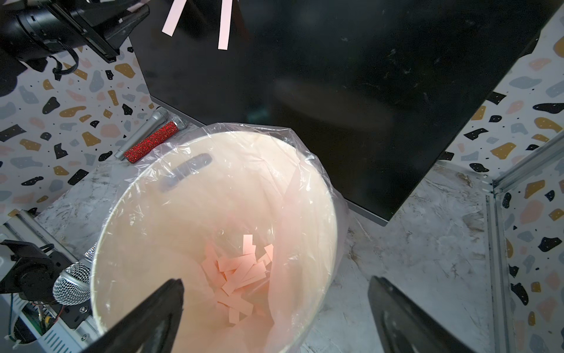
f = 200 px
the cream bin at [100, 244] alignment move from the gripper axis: 18.8 centimetres to the left, then 6.5 centimetres down
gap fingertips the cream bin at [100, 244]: 21.8 centimetres
